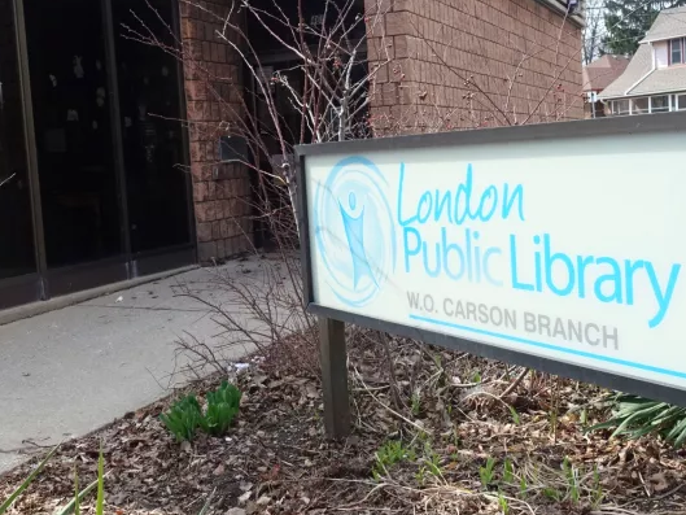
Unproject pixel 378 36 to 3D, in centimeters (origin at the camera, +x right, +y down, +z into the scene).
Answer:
(30, -192, 662)

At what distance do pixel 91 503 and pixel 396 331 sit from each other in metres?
1.32

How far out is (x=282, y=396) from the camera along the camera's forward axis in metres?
3.91

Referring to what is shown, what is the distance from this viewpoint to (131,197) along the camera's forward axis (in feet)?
23.8

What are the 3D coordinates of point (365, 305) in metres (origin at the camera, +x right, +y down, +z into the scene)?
(0.09, 0.18, 3.00)

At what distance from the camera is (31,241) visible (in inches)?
247

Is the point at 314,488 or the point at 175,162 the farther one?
the point at 175,162

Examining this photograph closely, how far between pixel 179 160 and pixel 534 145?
598 centimetres

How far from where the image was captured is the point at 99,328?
18.6ft

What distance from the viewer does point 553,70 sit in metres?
12.4

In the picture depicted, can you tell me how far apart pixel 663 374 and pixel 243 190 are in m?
6.88

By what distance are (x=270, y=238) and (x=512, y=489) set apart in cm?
589

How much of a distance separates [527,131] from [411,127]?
268 cm

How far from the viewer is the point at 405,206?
2.76 m

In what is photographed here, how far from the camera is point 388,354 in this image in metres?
3.55

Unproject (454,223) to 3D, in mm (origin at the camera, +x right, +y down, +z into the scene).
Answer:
(372, -113, 2557)

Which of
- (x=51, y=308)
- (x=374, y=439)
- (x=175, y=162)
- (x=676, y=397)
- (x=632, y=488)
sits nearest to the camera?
(x=676, y=397)

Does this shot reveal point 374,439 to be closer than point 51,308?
Yes

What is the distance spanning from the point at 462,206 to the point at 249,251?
20.0 feet

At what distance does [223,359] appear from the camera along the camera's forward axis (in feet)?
14.8

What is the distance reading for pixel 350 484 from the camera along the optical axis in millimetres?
2988

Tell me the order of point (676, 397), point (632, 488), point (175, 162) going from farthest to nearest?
point (175, 162) → point (632, 488) → point (676, 397)

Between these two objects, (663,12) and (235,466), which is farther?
(663,12)
